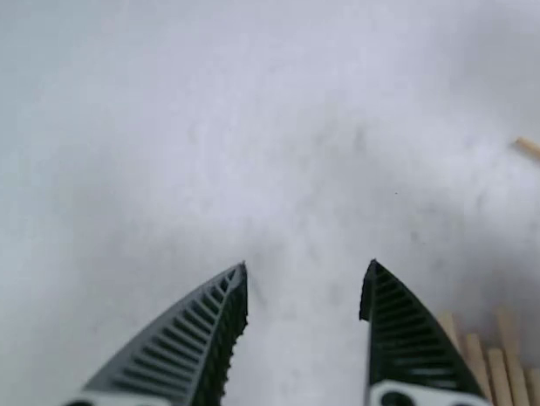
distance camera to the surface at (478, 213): 0.184 m.
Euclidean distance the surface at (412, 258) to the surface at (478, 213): 0.038 m.
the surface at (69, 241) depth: 0.209 m.
